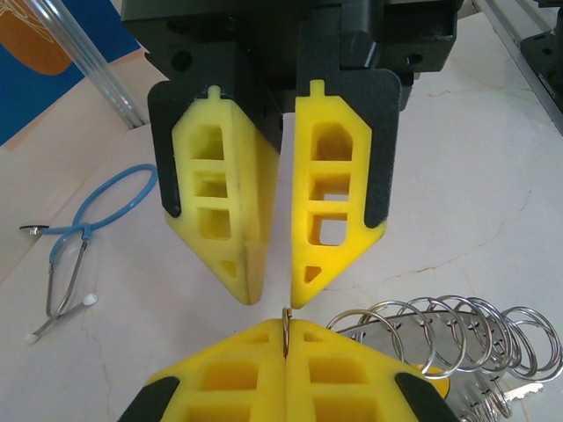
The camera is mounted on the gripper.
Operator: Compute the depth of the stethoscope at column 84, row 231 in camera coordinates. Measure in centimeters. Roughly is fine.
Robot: 49 cm
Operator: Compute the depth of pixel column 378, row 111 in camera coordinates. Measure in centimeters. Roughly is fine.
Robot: 8 cm
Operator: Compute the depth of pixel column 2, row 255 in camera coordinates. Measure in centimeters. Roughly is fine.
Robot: 55 cm
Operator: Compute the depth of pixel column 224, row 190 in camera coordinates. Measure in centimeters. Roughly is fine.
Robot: 11 cm
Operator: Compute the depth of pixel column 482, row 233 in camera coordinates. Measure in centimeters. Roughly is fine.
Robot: 25 cm
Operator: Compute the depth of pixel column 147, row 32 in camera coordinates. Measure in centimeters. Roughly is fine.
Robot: 10 cm
